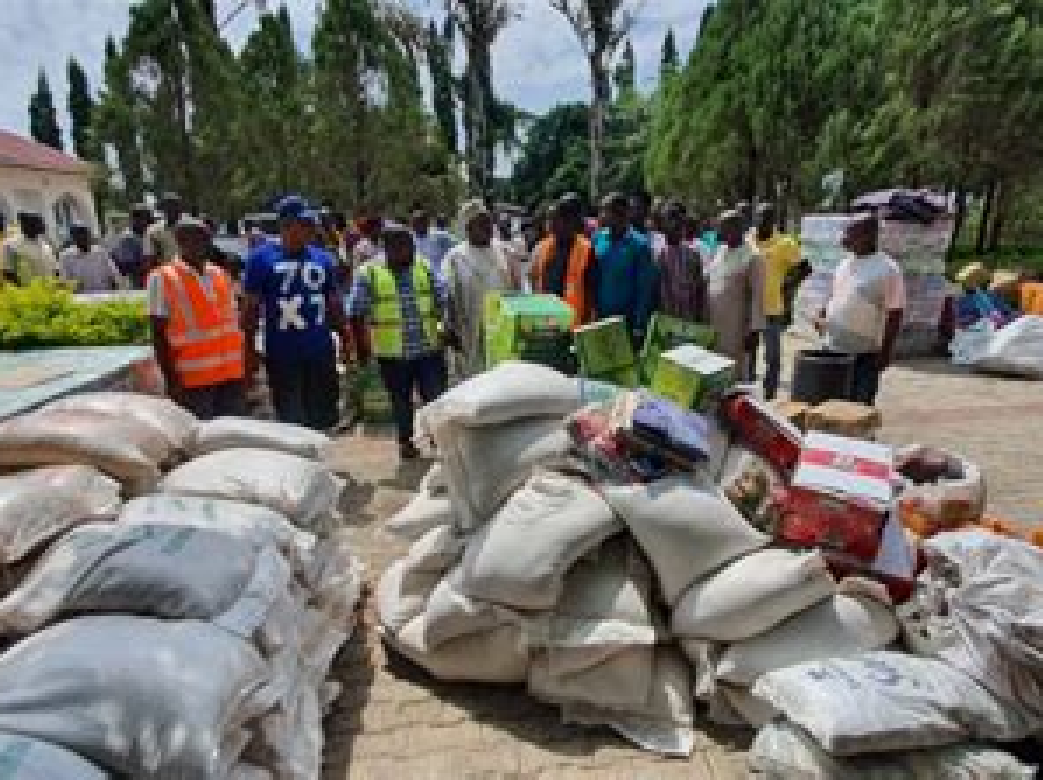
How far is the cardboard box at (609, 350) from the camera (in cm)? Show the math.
Opposite edges: (574, 353), (631, 342)
Actual size ≈ 25.9 cm
Size in the image = √((631 - 574)² + (353 - 342)²) = 58 px
Focal length ≈ 820 px
Distance = focal length × actual size / size in the image = 820 × 25.9 / 58 = 366.2 cm
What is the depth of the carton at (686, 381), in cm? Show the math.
Opposite edges: (656, 358), (728, 388)
Actual size ≈ 30.3 cm
Size in the image = √((728 - 656)² + (388 - 358)²) = 78 px
Distance = focal length × actual size / size in the image = 820 × 30.3 / 78 = 318.5 cm
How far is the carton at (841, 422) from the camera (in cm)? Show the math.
Opposite edges: (804, 412), (882, 424)
Actual size ≈ 37.6 cm
Size in the image = √((882 - 804)² + (424 - 412)²) = 79 px
Distance = focal length × actual size / size in the image = 820 × 37.6 / 79 = 390.3 cm
